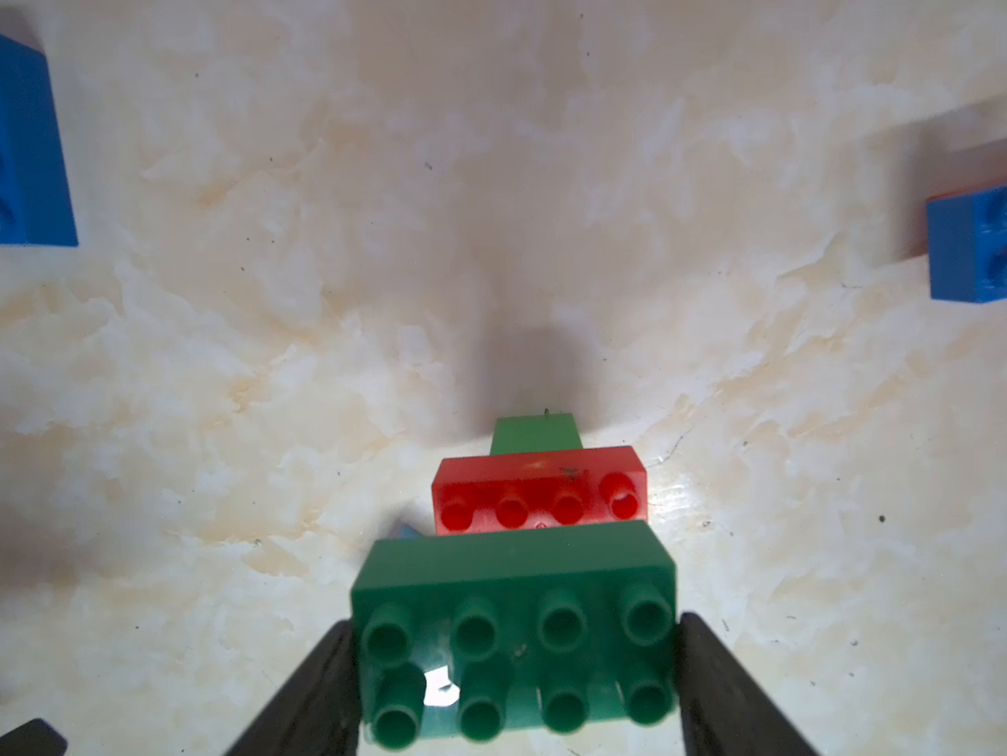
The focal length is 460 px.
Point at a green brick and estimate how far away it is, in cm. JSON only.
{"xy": [543, 614], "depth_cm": 8.1}
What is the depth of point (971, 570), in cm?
20.3
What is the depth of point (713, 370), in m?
0.19
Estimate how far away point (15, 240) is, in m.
0.16
